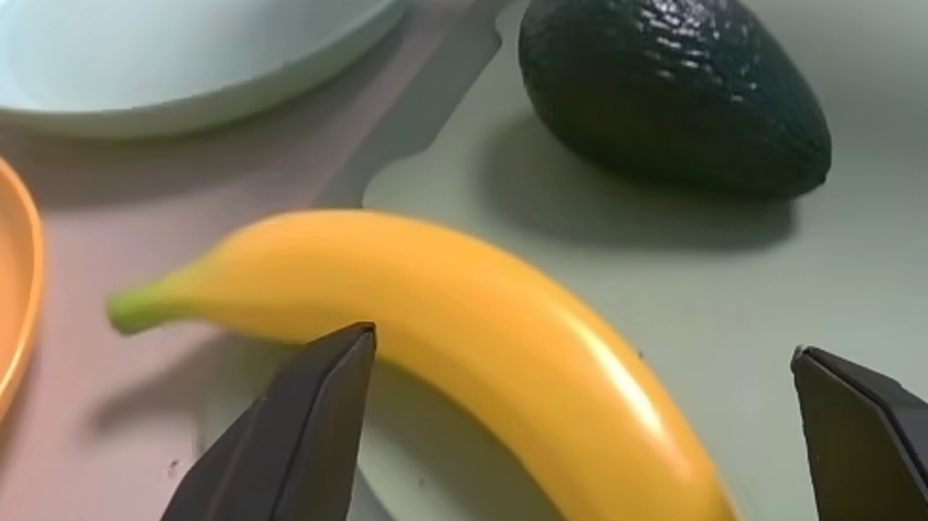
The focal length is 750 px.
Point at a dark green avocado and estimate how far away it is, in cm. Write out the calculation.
Position in the image: (659, 79)
Endpoints: (517, 54), (807, 87)
Size in pixels = sqrt((807 - 517)**2 + (87 - 54)**2) = 292 px
Actual size ~ 8.4 cm
Distance from the camera = focal length * actual size / size in pixels = 750 * 8.4 / 292 = 21.6 cm
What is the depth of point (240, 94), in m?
0.239
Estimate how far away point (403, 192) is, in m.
0.236
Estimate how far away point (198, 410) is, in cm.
19.2
